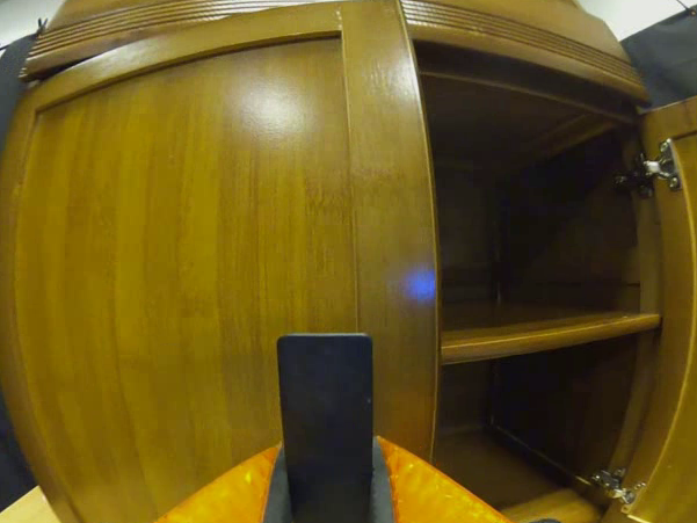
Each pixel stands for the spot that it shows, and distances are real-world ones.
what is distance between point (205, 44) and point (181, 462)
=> 24.9 centimeters
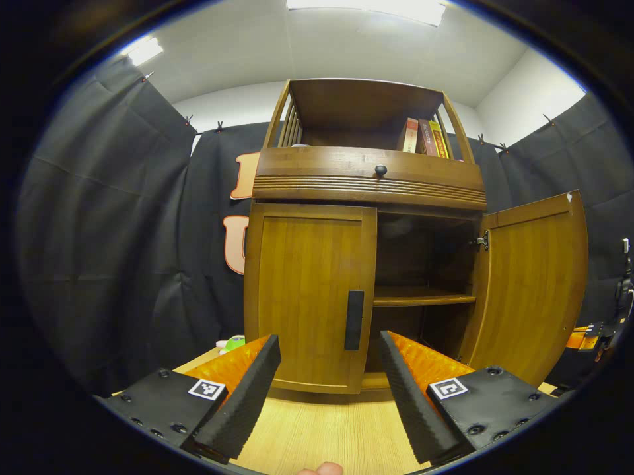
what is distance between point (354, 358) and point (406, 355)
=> 37.6 centimeters
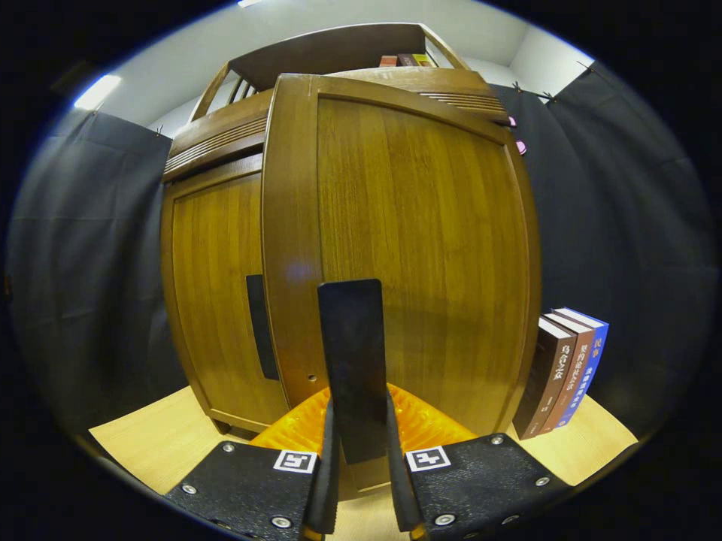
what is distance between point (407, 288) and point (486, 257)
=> 6.2 centimeters
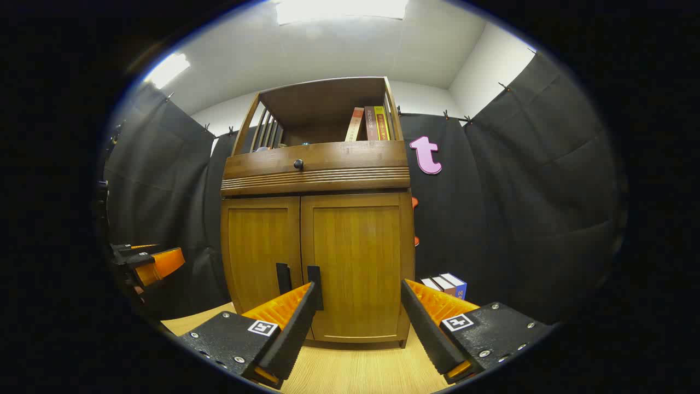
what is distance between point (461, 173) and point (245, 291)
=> 122.4 centimeters
